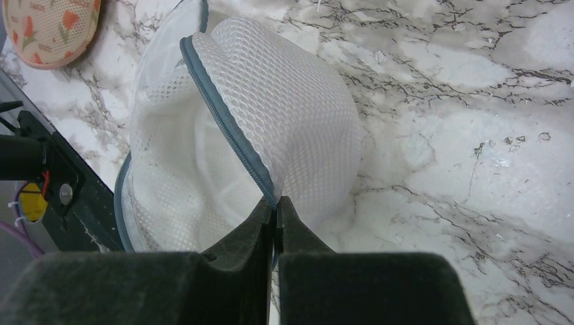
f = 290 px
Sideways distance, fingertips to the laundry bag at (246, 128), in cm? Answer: left: 1.1
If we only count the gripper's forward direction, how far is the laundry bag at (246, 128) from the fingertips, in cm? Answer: 1.0
